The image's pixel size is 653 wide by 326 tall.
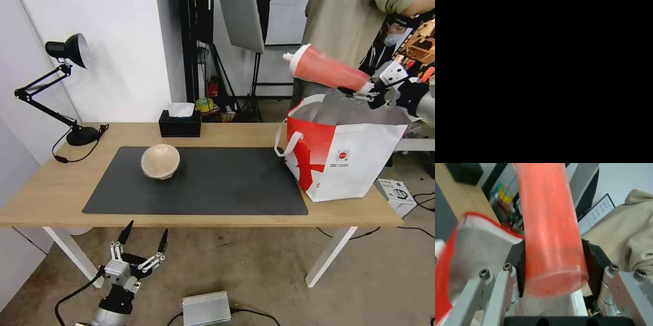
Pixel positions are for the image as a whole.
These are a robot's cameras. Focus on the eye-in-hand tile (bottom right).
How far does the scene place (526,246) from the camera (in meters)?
0.113

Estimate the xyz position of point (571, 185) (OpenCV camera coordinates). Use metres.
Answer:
(0.390, -0.604, 1.544)

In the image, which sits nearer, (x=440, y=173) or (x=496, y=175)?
(x=440, y=173)

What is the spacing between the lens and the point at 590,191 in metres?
1.319

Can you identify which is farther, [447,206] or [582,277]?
[447,206]

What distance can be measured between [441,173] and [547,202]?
0.685 m

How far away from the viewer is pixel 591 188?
4.236 ft

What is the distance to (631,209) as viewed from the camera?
64.5cm

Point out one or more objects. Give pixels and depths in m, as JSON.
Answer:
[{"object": "red cup", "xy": [550, 230], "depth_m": 0.101}]

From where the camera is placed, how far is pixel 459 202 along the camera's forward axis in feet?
1.792

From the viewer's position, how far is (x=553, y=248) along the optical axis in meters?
0.097

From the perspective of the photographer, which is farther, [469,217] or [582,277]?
[469,217]

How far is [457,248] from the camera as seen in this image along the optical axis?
0.246 metres

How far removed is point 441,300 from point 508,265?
16.0 cm

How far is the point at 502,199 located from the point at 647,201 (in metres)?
1.007

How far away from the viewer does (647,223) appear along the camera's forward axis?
1.875 ft

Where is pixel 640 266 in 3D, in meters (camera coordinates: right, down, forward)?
(0.457, 0.084, 0.516)

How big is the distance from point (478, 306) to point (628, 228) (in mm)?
757
